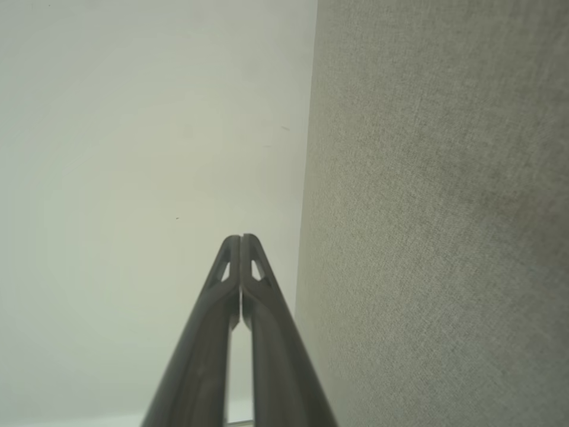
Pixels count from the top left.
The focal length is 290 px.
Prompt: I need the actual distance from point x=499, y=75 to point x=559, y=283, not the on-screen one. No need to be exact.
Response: About 3 in

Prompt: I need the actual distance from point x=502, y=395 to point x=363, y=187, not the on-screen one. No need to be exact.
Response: About 7 in

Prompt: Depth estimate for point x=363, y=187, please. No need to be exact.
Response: About 10 in

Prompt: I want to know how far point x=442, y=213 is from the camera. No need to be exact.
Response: About 7 in

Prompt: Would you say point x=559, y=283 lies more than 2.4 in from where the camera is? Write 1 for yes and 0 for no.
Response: 1

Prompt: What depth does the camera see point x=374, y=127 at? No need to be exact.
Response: About 9 in

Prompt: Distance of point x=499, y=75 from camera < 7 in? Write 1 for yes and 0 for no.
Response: 1

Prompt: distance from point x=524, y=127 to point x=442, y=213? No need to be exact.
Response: About 2 in

